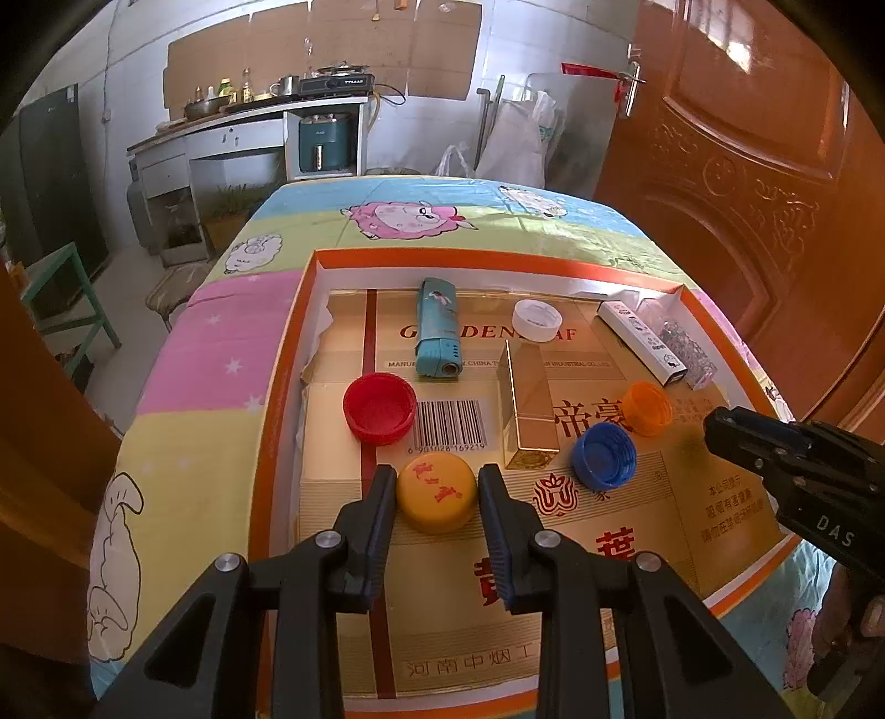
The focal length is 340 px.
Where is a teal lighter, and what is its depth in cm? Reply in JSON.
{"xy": [437, 350], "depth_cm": 16.1}
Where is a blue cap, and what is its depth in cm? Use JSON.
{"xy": [603, 453], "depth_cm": 13.9}
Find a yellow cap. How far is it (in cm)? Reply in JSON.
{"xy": [437, 485], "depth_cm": 11.7}
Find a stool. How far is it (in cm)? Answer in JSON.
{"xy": [180, 283], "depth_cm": 82.1}
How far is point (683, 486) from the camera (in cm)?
14.3
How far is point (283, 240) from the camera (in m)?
0.26
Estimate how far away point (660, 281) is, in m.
0.23
